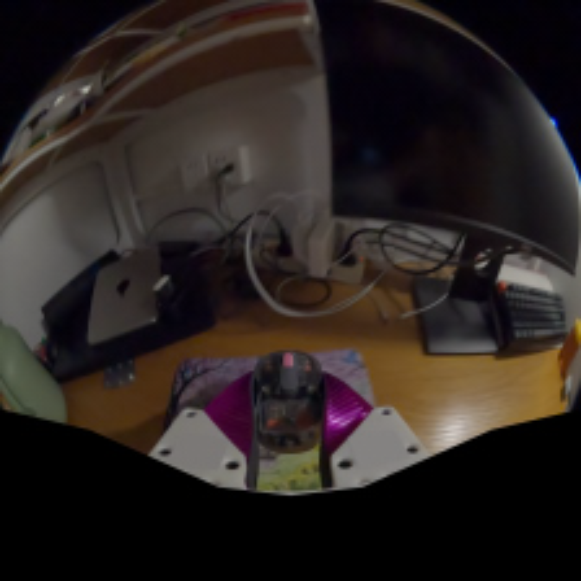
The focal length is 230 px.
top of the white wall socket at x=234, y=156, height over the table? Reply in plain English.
It reaches 25.2 cm.

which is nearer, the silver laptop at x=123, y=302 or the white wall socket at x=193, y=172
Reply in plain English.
The silver laptop is closest.

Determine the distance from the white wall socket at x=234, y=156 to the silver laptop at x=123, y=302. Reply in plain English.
About 37.4 cm.

